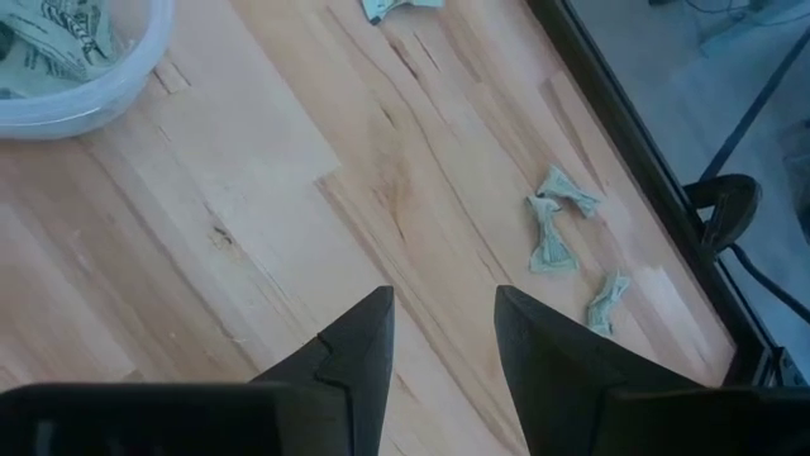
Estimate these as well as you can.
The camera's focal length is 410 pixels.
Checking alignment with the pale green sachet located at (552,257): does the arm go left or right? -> Right
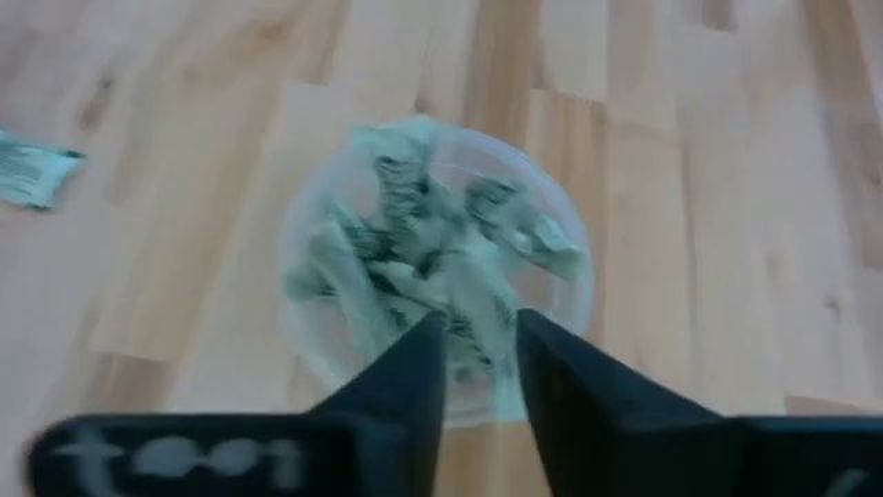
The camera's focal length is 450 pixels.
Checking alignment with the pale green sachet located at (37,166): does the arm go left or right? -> Left
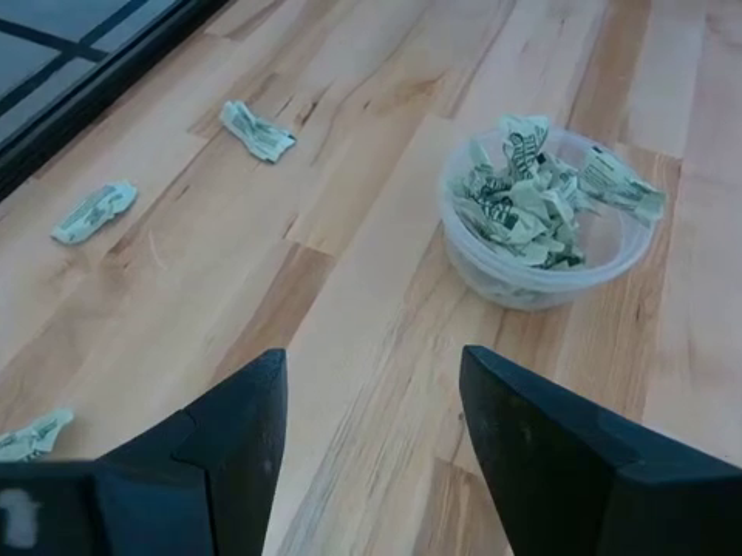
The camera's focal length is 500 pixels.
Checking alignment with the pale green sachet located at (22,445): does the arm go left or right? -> Left
